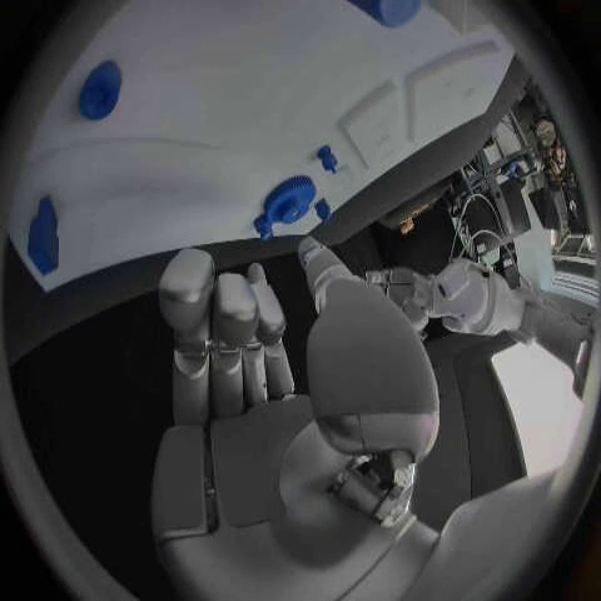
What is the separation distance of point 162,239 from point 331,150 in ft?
0.544

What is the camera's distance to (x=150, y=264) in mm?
145

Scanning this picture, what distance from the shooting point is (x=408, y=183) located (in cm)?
32.3

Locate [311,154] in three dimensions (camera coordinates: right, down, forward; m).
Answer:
(0.014, -0.103, 0.127)

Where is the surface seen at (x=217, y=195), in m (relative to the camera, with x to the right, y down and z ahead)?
(-0.064, -0.068, 0.119)

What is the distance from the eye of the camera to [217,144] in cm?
7.8

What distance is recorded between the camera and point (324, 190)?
203 mm

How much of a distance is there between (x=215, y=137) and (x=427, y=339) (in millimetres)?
3237

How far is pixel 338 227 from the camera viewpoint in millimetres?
447

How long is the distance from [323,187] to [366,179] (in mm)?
83

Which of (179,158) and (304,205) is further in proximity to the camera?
(304,205)

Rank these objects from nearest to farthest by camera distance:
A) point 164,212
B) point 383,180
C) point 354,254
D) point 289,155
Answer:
point 164,212 < point 289,155 < point 383,180 < point 354,254

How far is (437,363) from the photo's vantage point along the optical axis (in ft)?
6.137

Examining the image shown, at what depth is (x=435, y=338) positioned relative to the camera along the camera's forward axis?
2.214m

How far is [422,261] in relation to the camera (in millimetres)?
2169

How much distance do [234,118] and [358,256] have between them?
73.62 inches

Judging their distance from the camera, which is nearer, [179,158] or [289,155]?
[179,158]

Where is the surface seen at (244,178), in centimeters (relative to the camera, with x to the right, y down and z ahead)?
(-4.0, -7.8, 11.8)

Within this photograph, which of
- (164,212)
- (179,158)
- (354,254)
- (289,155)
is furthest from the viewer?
(354,254)

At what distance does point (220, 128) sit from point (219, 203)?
6.5cm

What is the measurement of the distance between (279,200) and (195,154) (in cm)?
9.2

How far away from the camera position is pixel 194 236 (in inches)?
5.82
